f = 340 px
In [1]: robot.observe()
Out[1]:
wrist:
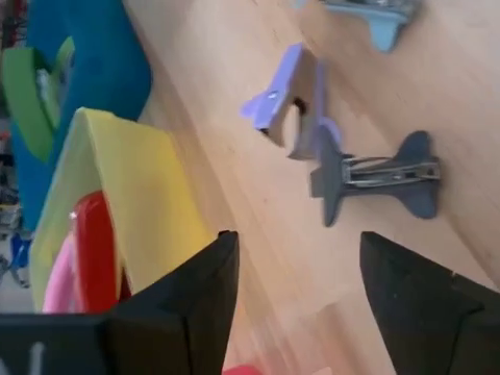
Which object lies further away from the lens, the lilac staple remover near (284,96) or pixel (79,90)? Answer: Pixel (79,90).
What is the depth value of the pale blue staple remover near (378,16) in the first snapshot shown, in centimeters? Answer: 14.4 cm.
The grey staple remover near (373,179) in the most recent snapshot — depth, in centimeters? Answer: 13.6 cm.
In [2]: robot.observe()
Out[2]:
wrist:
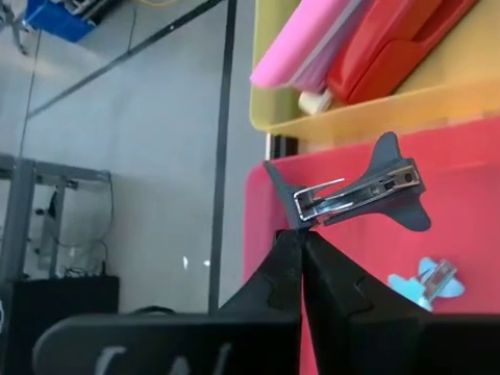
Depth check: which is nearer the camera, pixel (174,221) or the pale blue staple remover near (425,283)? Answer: The pale blue staple remover near (425,283).
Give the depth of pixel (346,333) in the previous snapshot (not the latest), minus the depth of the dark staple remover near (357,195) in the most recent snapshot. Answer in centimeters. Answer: 5.0 cm.
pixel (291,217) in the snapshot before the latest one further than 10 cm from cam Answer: Yep.
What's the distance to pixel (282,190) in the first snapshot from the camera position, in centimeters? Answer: 19.7 cm.
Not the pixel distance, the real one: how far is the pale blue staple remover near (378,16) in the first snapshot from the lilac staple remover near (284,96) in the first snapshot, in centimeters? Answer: 5.4 cm.
